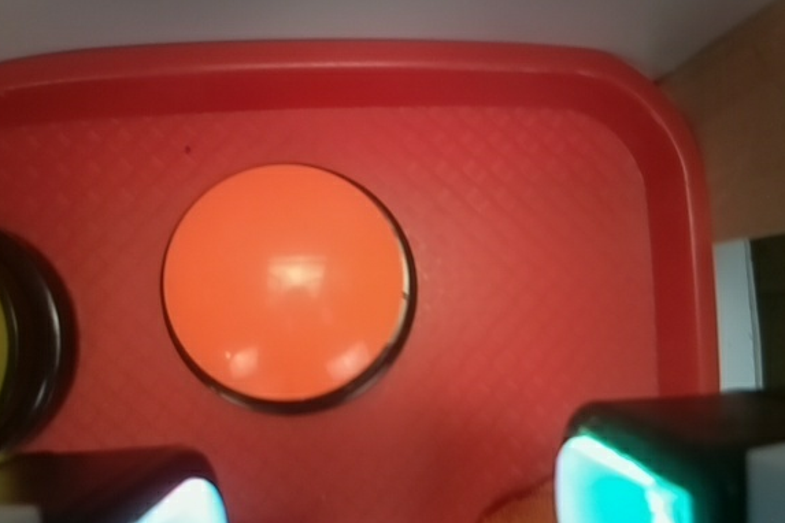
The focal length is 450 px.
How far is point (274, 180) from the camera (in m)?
0.132
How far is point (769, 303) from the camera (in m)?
0.192
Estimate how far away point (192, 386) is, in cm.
15.5
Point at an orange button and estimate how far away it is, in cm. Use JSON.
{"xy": [288, 277], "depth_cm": 13.1}
